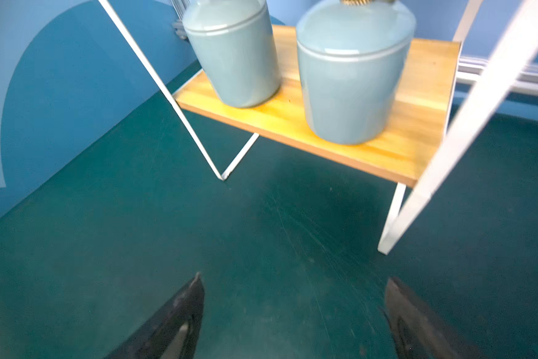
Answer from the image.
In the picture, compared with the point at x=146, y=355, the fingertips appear higher.
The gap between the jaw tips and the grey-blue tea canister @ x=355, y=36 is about 13.9 cm.
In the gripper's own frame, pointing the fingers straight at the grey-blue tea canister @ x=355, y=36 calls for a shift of 3.8 cm to the right and 10.2 cm up.
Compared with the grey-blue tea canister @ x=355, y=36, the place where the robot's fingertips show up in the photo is lower.
